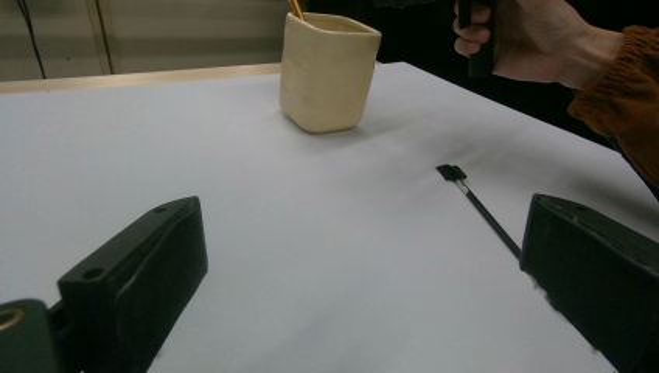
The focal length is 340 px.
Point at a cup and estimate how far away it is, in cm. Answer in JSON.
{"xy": [330, 42], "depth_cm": 31.6}
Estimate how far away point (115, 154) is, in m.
0.287
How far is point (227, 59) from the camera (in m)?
1.589
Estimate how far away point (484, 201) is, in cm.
32.6
